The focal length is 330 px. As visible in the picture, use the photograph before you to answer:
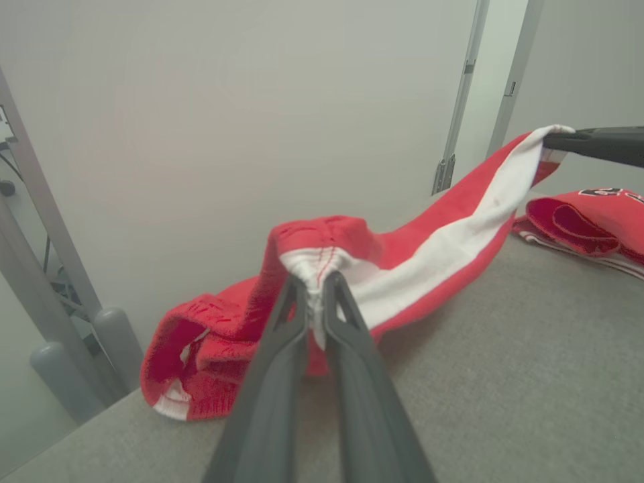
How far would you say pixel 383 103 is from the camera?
71.7 centimetres

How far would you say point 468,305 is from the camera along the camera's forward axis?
26.0cm

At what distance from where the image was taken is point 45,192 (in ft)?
1.132

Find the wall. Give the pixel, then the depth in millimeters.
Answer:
(228, 121), 475 millimeters

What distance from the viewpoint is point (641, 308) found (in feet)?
0.855

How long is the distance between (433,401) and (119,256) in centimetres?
42.0

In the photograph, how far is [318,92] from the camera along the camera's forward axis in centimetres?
58.0

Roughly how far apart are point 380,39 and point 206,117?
15.39 inches

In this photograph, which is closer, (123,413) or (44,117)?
(123,413)

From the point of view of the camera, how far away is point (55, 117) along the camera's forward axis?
0.329 m

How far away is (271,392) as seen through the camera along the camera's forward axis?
6.3cm

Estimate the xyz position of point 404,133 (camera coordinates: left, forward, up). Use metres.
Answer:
(-0.202, 0.821, 0.263)

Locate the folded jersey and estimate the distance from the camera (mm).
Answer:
(624, 227), 293 mm

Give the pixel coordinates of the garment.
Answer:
[443, 247]

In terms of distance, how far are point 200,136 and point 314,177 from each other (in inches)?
9.90

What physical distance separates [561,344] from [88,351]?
0.543 m

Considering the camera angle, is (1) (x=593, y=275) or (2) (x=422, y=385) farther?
(1) (x=593, y=275)

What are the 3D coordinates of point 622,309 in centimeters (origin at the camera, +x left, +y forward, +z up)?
(-24.3, 25.8, -5.5)

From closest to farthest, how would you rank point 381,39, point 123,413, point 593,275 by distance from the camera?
point 123,413 → point 593,275 → point 381,39

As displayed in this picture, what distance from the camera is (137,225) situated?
43.3cm
